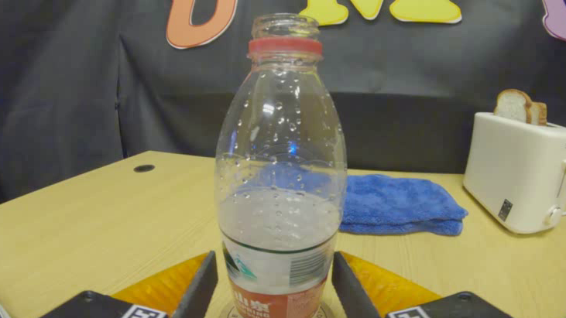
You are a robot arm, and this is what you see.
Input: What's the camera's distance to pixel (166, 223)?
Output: About 30.3 cm
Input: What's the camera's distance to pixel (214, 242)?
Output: About 26.6 cm
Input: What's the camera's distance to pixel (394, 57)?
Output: About 44.7 cm
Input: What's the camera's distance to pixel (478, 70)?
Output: About 37.3 cm
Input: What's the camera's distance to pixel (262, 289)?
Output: About 11.7 cm
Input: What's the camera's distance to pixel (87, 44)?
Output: About 60.3 cm
